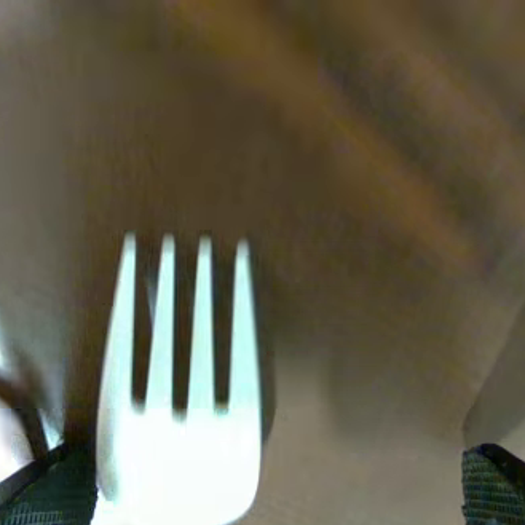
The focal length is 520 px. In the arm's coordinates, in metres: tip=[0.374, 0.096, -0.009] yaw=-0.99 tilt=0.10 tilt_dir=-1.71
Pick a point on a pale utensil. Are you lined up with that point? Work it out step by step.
Pale utensil: pixel (176, 457)
Where the gripper would land: (265, 471)
Gap right in the image: about -0.015 m
Gap up in the image: about 0.008 m
Image right, in the arm's axes = (cos(yaw), sin(yaw)) = (cos(-0.99), sin(-0.99)) = (0.549, -0.836)
Image up, in the arm's axes = (-sin(yaw), cos(yaw)) = (0.836, 0.549)
Move = gap right * image right + gap up * image up = -0.015 * (0.549, -0.836) + 0.008 * (0.836, 0.549) = (-0.002, 0.017) m
New position = tip + move = (0.374, 0.096) + (-0.002, 0.017) = (0.372, 0.113) m
Length of the move = sqrt((-0.002)^2 + 0.017^2) = 0.017 m
Lined up (within 0.02 m)? 0.017 < 0.02, so yes
